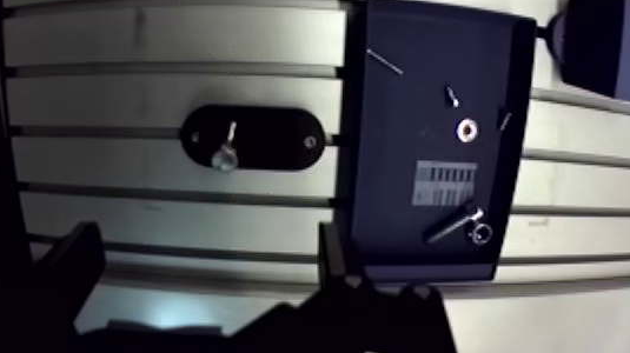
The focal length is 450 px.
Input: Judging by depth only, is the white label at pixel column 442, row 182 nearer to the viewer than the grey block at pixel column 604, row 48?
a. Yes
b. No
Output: b. No
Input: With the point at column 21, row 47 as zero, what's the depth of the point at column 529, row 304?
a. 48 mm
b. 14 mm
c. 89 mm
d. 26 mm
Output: c. 89 mm
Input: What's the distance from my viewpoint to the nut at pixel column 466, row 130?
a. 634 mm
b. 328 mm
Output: b. 328 mm
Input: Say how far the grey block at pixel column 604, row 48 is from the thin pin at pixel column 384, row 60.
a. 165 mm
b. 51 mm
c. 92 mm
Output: a. 165 mm
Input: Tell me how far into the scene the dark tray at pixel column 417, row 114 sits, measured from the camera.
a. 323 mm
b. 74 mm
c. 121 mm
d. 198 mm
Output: a. 323 mm
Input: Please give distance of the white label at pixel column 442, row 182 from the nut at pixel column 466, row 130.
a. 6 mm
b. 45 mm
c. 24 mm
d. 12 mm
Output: b. 45 mm
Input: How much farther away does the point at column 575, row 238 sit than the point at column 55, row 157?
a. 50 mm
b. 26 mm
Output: a. 50 mm
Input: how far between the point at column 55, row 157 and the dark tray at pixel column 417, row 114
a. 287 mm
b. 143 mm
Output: a. 287 mm
